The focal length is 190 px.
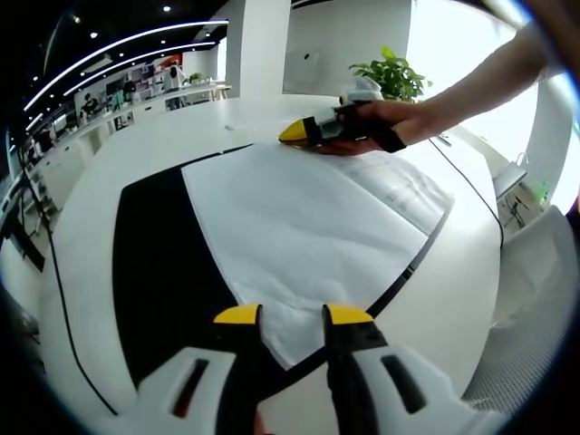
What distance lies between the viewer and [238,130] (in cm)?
39.5

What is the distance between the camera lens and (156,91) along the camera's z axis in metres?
2.796

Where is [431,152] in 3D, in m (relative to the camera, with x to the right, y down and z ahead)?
(0.443, -0.206, 0.463)

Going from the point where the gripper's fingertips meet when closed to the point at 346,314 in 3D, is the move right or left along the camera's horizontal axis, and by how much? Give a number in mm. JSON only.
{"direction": "right", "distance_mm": 27}

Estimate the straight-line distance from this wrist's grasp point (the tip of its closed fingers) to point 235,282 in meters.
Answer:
0.051

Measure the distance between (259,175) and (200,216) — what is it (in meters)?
0.095

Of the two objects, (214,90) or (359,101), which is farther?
(214,90)

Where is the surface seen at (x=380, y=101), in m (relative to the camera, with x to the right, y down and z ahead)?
(0.135, -0.179, 0.231)

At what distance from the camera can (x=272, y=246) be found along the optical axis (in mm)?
161

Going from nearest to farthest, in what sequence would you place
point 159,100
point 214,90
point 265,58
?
1. point 159,100
2. point 214,90
3. point 265,58

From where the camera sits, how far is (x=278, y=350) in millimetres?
100

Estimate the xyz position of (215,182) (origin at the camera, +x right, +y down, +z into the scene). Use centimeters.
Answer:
(-9.9, -4.5, 22.9)

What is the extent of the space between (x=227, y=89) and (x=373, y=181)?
2421 mm

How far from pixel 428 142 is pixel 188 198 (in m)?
0.794

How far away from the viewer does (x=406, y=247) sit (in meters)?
0.165

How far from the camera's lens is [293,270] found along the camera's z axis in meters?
0.145

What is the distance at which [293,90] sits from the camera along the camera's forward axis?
2943 millimetres

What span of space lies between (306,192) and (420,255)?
146 mm

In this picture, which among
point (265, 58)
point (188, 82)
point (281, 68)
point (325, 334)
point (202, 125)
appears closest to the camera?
point (325, 334)

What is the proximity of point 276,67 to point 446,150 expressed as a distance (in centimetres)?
273.1

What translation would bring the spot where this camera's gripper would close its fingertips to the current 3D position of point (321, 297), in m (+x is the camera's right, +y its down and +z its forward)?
(0.017, 0.000, 0.014)

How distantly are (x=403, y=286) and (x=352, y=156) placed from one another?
22.7cm

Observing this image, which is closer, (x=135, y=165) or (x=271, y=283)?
(x=271, y=283)

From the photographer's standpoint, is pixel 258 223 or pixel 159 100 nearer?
pixel 258 223

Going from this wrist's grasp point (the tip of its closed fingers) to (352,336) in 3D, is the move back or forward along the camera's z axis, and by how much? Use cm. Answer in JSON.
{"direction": "back", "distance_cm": 4.2}

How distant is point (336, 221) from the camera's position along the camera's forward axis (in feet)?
0.609

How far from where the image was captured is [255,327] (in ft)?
0.272
